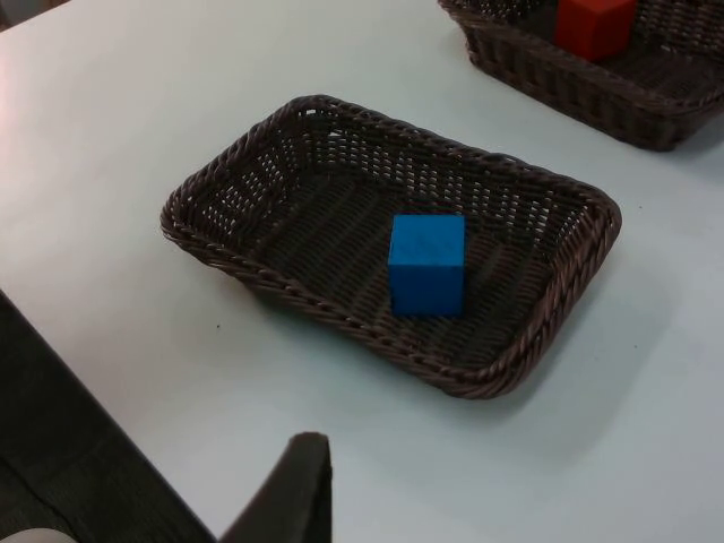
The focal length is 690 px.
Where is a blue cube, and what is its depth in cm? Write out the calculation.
Position in the image: (427, 264)
Endpoints: (427, 215), (427, 316)
Size in pixels = 316 - 215 = 101 px
Real size: about 6.9 cm
Depth = focal length * real size / size in pixels = 690 * 6.9 / 101 = 47.1 cm
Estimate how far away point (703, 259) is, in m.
0.510
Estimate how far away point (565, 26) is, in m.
0.656
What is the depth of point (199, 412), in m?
0.457
